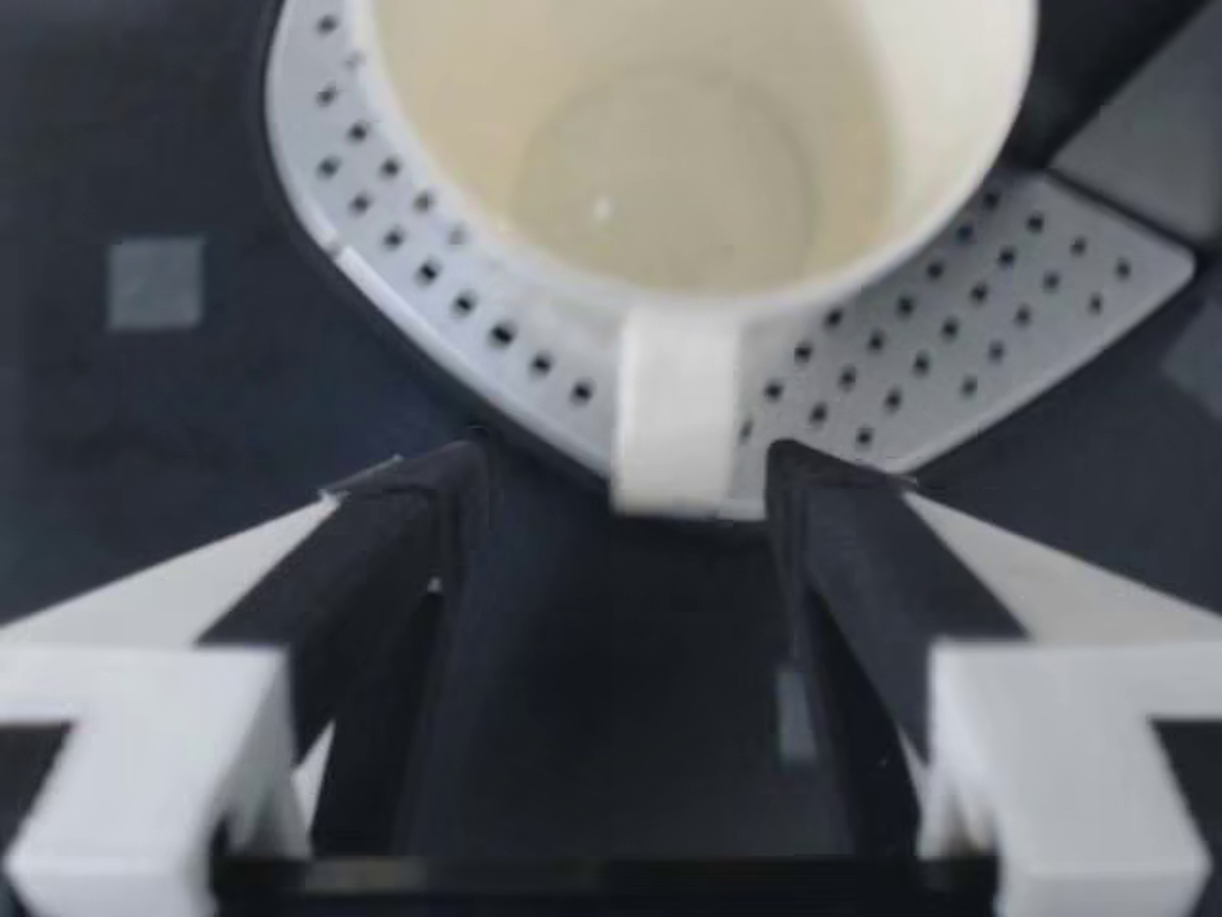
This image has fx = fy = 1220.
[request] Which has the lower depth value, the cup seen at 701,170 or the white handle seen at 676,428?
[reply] the white handle
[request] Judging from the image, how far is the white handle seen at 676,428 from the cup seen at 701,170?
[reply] approximately 8.7 cm
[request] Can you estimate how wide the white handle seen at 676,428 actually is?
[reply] approximately 1.4 cm
